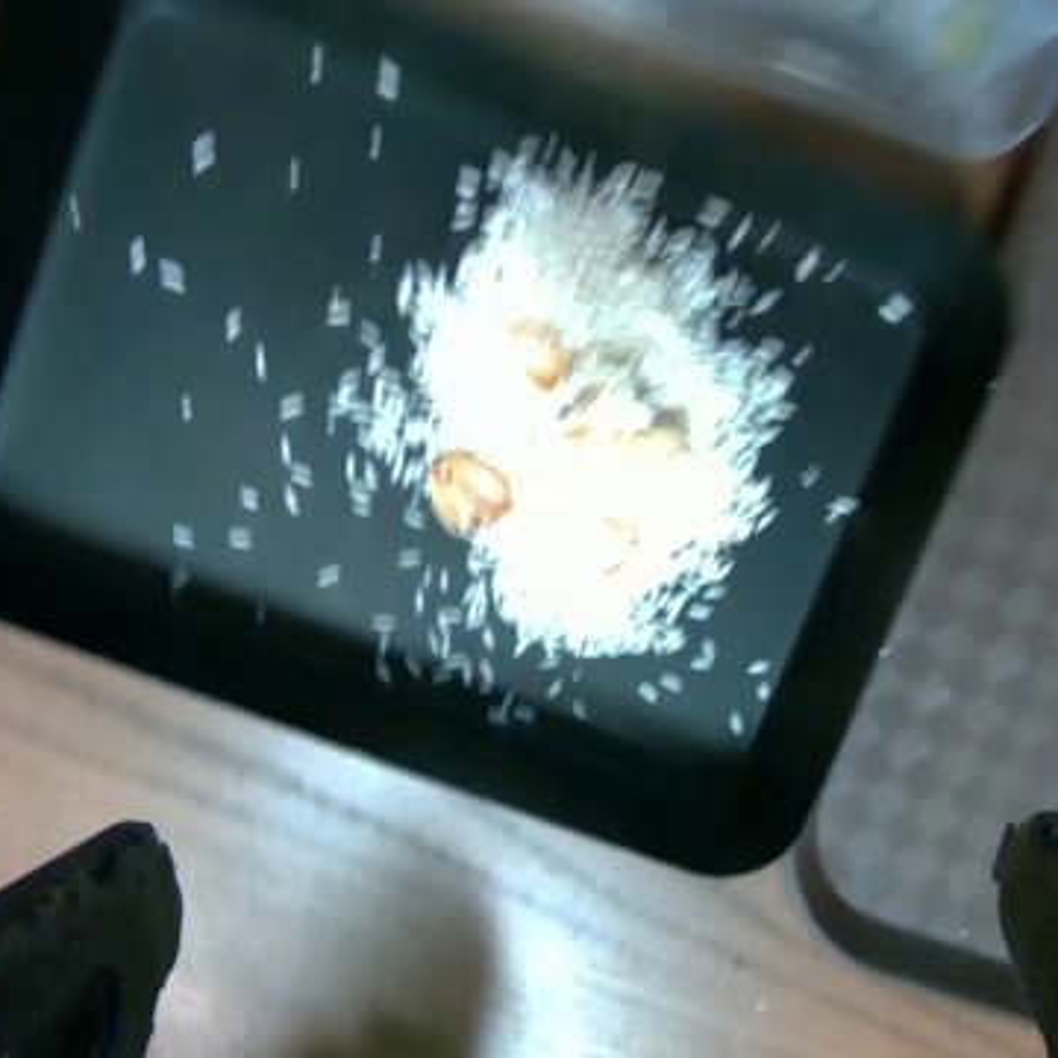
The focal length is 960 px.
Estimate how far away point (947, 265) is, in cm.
26.1
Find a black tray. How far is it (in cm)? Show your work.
Location: (33, 468)
Endpoints: (300, 725), (542, 59)
Size in pixels = sqrt((542 - 300)^2 + (725 - 59)^2) = 709 px
True size: about 19.4 cm
Distance = focal length * true size / size in pixels = 960 * 19.4 / 709 = 26.3 cm
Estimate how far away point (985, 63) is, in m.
0.26
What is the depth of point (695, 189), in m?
0.28
